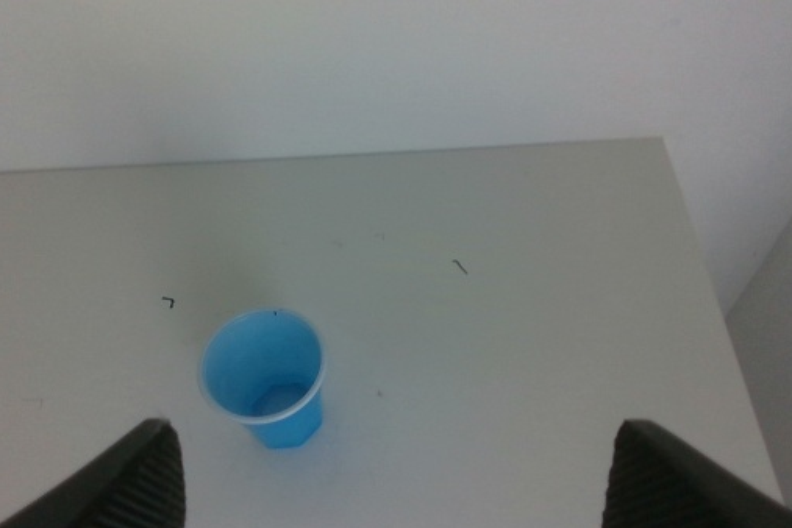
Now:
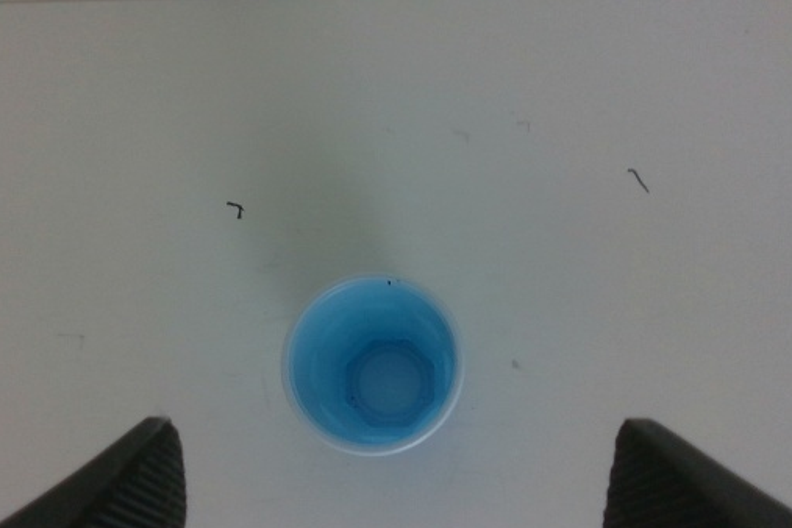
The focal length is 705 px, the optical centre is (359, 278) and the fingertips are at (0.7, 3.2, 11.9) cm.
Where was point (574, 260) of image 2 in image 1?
[420, 320]
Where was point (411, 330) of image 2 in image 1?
[299, 369]
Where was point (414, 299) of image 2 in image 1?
[295, 326]
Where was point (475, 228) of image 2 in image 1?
[347, 304]
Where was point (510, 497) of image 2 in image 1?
[384, 491]
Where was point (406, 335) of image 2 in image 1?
[296, 376]
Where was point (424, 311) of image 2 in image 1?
[303, 338]
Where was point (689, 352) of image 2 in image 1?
[513, 379]
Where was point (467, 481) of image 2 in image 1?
[349, 481]
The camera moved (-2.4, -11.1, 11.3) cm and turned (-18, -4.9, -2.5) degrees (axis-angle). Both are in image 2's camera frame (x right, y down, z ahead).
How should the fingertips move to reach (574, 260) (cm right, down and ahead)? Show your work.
Same point in image 1: (420, 320)
Lens distortion: small
Without the rotation = (420, 320) rotated by (18, 4.9, 2.5) degrees = (488, 98)
Shift in y = 98 - 260 = -162 px
Pixels from centre = 98 - 278 = -180 px
Depth = (focal length × move down - pixels from centre × move ahead) / shift = (705 × (-11.1) - (-180) × 11.3) / (-162) = (-7825.5 - (-2034)) / (-162) = -5791.5 / (-162) = 35.8 cm
Right of the camera = (x - centre x) × depth / focal length = (574 - 359) × 35.8 / 705 = 10.9 cm
Down from the camera = (y - centre y) × depth / focal length = (260 - 278) × 35.8 / 705 = -0.9 cm
Offset = (right, down, depth) - fingertips = (10.9, -0.9, 35.8) - (0.7, 3.2, 11.9) = (10.2, -4.1, 23.9) cm
Would the fingertips close on that exact spot? no
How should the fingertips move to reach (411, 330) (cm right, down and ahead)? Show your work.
Same point in image 1: (299, 369)
Lens distortion: small
Without the rotation = (299, 369) rotated by (18, 4.9, 2.5) degrees = (361, 144)
Shift in y = 144 - 330 = -186 px
Pixels from centre = 144 - 278 = -134 px
Depth = (focal length × move down - pixels from centre × move ahead) / shift = (705 × (-11.1) - (-134) × 11.3) / (-186) = (-7825.5 - (-1514.2)) / (-186) = -6311.3 / (-186) = 33.9 cm
Right of the camera = (x - centre x) × depth / focal length = (411 - 359) × 33.9 / 705 = 2.5 cm
Down from the camera = (y - centre y) × depth / focal length = (330 - 278) × 33.9 / 705 = 2.5 cm
Offset = (right, down, depth) - fingertips = (2.5, 2.5, 33.9) - (0.7, 3.2, 11.9) = (1.8, -0.7, 22.0) cm
Would the fingertips close on that exact spot? no
